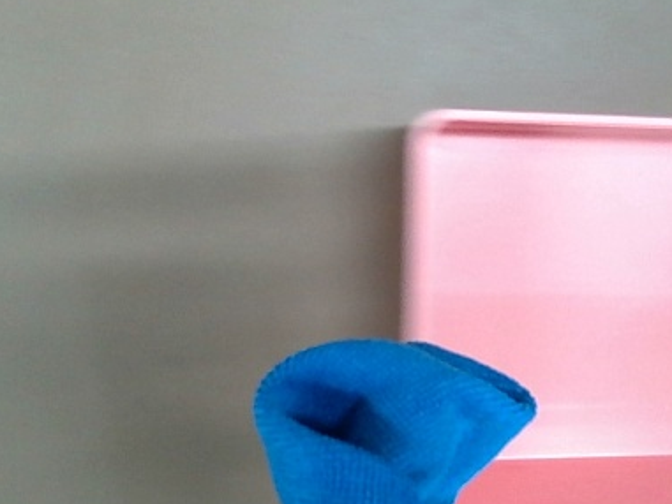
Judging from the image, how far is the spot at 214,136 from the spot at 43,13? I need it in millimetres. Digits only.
105
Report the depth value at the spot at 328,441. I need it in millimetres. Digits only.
123
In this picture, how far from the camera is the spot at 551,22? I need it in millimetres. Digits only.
379
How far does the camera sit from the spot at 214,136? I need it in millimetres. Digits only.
398
